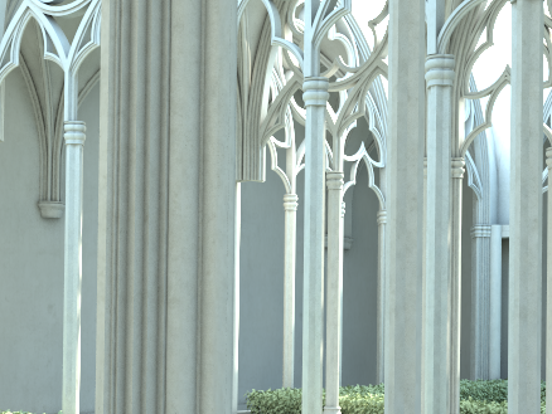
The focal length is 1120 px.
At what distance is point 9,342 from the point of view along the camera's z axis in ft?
61.9

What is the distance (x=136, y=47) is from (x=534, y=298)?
10.8 feet

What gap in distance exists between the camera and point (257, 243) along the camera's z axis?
23937mm

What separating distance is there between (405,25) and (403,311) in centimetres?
145

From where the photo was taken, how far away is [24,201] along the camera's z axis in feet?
63.5

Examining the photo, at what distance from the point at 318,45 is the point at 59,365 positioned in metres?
11.4

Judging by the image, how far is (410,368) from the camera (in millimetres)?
5592

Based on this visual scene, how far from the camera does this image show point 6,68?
13.0 meters

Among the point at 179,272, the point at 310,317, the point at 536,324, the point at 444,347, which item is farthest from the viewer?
the point at 310,317

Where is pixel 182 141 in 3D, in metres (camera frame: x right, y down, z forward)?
(-0.36, -0.24, 4.27)

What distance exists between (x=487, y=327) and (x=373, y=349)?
15.7ft

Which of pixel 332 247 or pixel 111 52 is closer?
pixel 111 52

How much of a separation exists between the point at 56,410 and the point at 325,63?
7.95m

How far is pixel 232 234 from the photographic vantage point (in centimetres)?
430

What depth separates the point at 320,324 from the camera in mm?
9743

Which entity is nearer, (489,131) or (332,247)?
(332,247)

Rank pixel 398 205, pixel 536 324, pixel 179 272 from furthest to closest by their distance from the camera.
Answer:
pixel 536 324 > pixel 398 205 > pixel 179 272

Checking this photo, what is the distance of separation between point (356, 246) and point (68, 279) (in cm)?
1523

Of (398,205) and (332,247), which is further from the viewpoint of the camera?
(332,247)

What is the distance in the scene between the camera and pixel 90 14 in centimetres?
1200

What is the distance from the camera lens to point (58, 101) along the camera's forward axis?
19.7 metres

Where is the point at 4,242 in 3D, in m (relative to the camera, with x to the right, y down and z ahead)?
(-4.63, 0.60, 18.98)

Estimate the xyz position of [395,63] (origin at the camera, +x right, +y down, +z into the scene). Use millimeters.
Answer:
(601, -720, 5764)
